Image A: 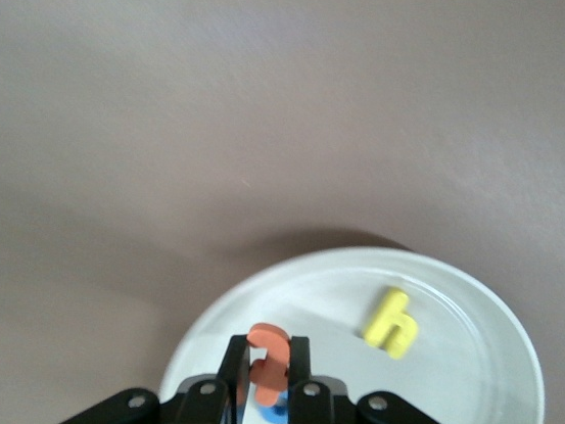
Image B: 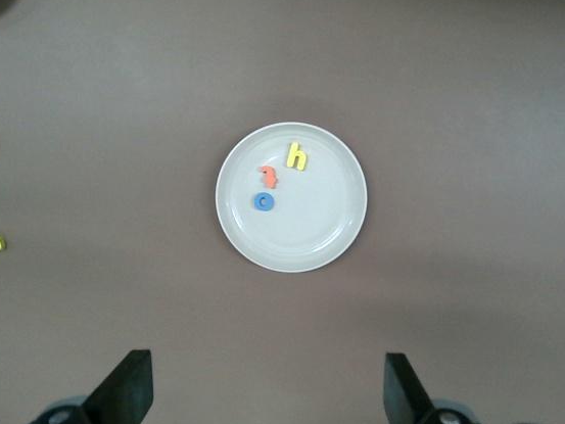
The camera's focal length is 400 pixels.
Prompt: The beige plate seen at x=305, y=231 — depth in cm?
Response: 54.5cm

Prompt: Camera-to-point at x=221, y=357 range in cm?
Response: 58.6cm

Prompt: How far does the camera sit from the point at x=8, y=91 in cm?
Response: 54.2cm

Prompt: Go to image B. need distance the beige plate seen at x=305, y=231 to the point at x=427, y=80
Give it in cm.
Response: 25.6cm

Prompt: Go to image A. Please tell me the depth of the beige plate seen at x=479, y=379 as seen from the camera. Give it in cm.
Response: 21.2cm

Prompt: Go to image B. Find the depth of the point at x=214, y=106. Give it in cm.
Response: 53.1cm

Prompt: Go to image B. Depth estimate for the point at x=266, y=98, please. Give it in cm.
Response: 52.6cm

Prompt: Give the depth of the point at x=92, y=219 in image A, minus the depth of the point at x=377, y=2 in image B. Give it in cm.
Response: -29.8cm

